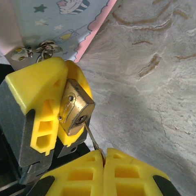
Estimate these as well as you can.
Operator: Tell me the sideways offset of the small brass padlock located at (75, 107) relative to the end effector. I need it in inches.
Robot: left: 0.7 inches
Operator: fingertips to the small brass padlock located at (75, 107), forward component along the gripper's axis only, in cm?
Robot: ~1.9 centimeters
